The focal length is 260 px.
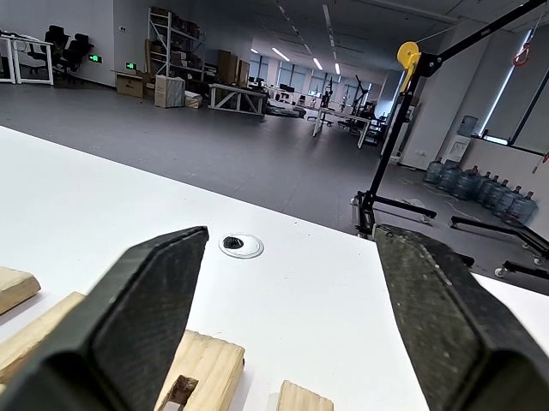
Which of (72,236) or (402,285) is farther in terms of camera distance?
(72,236)

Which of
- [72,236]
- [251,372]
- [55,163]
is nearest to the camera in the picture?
[251,372]

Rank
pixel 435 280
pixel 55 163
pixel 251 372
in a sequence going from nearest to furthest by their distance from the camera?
pixel 435 280
pixel 251 372
pixel 55 163

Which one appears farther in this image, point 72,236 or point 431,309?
point 72,236

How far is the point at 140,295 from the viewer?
0.060m

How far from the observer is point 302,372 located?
21.7 centimetres

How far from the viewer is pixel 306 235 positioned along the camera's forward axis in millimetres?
420

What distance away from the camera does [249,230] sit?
0.399 m

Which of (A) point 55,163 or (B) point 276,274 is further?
(A) point 55,163

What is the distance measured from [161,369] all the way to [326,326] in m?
0.221

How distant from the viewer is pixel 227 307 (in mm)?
259

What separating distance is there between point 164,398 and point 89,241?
229mm

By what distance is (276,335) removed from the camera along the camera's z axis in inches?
9.58

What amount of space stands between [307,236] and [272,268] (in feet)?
0.360

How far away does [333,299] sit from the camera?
30.1 cm

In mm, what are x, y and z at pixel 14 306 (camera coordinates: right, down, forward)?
(-219, 73, 211)

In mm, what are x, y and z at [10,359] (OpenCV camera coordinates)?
(-161, 85, 152)

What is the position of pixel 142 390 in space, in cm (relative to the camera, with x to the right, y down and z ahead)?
(-3.3, 4.1, 6.2)

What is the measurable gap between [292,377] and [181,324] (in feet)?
0.546

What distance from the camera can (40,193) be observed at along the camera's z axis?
370mm

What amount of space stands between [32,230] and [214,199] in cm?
24.5

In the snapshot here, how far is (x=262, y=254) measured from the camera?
0.349 m

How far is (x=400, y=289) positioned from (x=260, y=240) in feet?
1.010
